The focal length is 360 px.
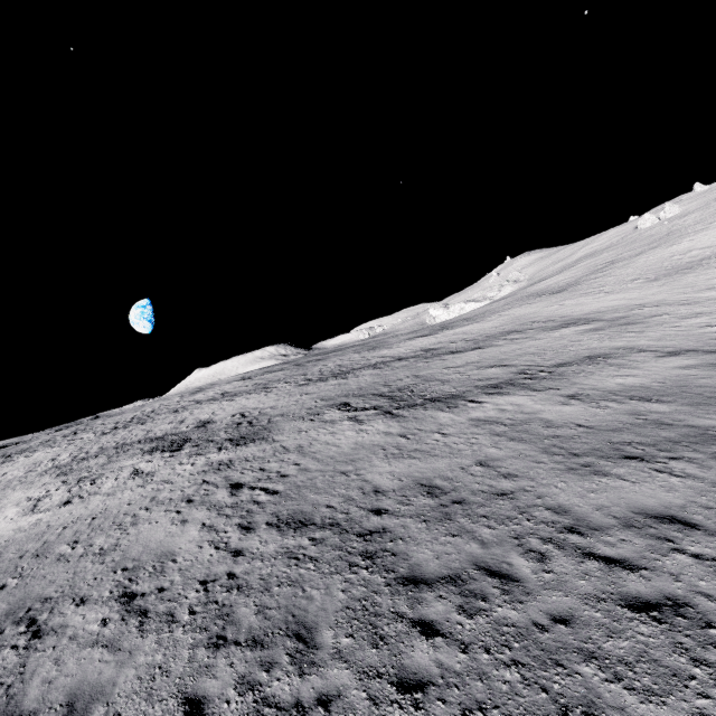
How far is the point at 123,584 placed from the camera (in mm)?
9859

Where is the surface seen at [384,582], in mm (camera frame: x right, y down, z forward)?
(575, 4907, 7832)

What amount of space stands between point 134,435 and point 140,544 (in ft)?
90.1

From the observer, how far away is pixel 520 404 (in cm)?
1697

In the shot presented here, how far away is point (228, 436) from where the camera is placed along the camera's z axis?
23281mm

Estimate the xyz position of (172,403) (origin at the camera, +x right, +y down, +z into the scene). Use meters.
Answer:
(-28.98, 7.09, 56.03)

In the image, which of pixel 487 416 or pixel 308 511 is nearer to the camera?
pixel 308 511

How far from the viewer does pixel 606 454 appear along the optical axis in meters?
11.1

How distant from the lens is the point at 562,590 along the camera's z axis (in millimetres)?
6746

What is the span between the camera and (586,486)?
32.1ft

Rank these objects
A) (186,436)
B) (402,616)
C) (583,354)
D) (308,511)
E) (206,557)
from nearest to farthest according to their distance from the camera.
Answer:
1. (402,616)
2. (206,557)
3. (308,511)
4. (583,354)
5. (186,436)

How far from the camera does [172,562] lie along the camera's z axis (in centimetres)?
1038

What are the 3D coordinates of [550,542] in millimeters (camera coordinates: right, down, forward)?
(4321, 4121, 8016)

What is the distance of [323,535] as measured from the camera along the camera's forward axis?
394 inches

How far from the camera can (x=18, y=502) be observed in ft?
73.2

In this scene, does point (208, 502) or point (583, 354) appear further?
point (583, 354)

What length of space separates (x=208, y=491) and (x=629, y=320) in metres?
32.1

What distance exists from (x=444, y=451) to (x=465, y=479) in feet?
7.70

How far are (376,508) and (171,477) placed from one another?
40.6 ft

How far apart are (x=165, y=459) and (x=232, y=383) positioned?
141 ft

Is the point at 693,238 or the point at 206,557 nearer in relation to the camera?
the point at 206,557

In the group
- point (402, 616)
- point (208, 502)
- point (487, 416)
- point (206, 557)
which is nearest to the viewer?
point (402, 616)

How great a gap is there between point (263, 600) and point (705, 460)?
12.1m
